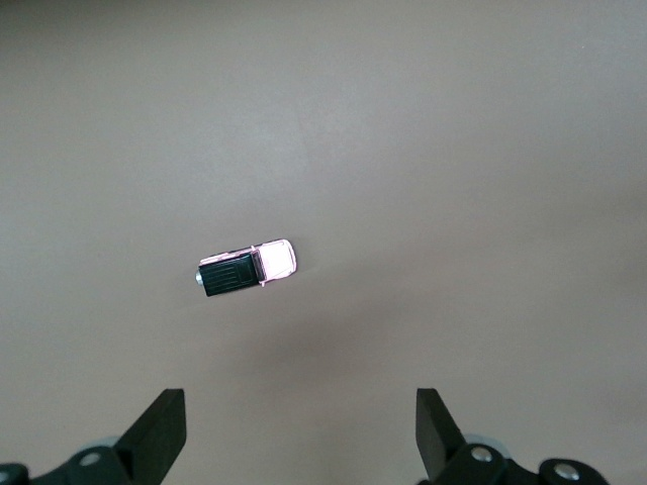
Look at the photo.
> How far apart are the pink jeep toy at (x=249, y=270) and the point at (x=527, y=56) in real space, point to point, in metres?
It's about 0.485 m.
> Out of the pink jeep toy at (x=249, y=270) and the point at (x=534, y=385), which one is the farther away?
The point at (x=534, y=385), I'd say.
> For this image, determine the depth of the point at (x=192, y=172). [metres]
The camera is 0.536 m from the point at (x=192, y=172).
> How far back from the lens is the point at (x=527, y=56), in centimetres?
The depth is 54.4 cm.
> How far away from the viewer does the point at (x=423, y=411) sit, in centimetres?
The depth is 14.5 cm.
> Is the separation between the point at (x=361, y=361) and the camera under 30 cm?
no
